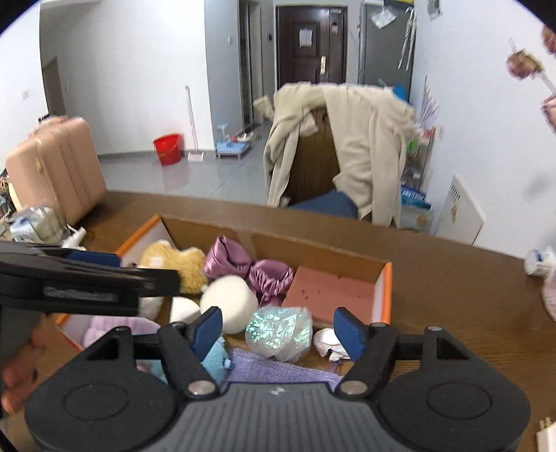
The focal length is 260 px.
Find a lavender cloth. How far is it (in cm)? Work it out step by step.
Location: (269, 278)
Edge pixels: (207, 253), (287, 291)
Apparent size = √((287 − 207)² + (291 − 253)²) = 89 px
Real size ≈ 10.5 cm
Depth = focal length × real size / apparent size = 260 × 10.5 / 89 = 30.7 cm
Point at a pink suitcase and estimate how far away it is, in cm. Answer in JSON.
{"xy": [66, 178], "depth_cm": 39.2}
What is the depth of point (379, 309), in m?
0.26
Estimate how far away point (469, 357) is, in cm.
6.6
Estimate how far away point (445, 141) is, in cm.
117.8
